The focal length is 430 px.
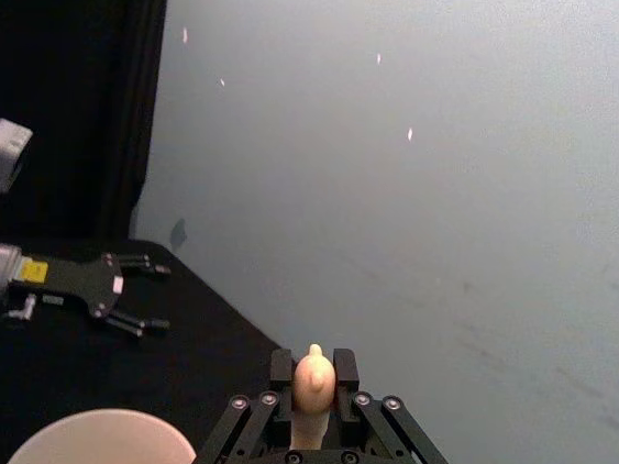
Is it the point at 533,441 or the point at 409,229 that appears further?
the point at 409,229

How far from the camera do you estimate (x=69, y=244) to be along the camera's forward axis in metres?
0.816

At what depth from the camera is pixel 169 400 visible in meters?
0.495

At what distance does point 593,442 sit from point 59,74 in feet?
3.445

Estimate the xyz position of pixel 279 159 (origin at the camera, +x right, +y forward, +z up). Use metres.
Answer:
(-0.047, 0.685, 0.114)

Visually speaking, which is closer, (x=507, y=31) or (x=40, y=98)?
(x=507, y=31)

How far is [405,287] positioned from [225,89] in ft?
1.653

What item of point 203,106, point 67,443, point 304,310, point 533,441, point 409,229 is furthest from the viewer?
point 203,106

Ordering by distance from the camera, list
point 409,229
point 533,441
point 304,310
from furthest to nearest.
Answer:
point 304,310
point 409,229
point 533,441

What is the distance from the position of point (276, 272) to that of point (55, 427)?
40.2 cm

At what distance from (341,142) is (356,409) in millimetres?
494

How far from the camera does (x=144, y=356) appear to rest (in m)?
0.557

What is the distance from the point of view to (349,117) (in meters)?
0.587

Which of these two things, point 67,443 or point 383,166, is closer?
point 67,443

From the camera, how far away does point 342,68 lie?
0.596m

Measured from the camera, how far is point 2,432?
15.12 inches

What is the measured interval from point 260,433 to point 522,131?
1.363 feet

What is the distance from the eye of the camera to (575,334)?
0.399m

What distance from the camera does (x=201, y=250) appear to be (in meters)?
0.845

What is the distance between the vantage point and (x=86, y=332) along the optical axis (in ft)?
1.869

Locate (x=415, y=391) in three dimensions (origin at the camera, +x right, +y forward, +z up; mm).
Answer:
(123, 513, -188)

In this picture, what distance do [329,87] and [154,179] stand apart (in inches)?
21.58

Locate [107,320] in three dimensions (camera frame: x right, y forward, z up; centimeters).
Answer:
(-19.2, 40.4, -8.4)
